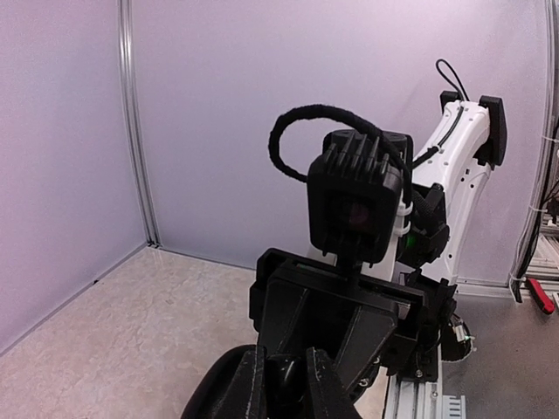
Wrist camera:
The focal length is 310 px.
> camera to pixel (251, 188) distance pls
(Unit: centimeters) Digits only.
74.4
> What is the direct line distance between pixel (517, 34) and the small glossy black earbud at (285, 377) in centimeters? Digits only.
68.7
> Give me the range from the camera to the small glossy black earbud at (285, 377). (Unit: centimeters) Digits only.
8.3
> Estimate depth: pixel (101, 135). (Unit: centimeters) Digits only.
70.4
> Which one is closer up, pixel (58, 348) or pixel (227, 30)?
pixel (58, 348)
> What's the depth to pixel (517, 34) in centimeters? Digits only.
40.7
